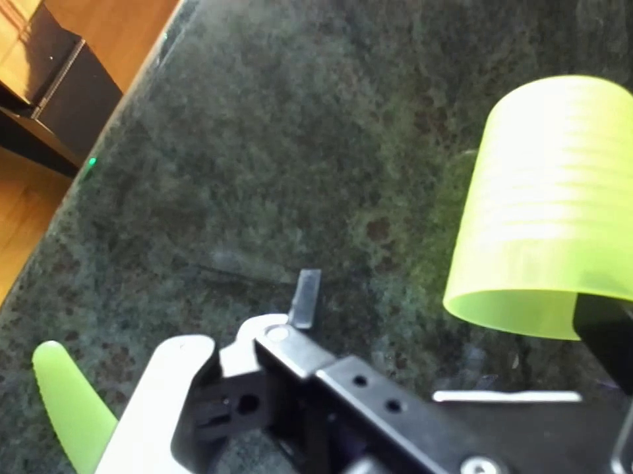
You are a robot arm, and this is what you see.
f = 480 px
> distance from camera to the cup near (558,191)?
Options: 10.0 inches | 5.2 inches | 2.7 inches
5.2 inches
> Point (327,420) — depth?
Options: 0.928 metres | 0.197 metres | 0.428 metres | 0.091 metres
0.091 metres
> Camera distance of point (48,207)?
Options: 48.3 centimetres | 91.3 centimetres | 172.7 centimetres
91.3 centimetres
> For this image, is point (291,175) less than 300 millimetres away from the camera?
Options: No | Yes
Yes
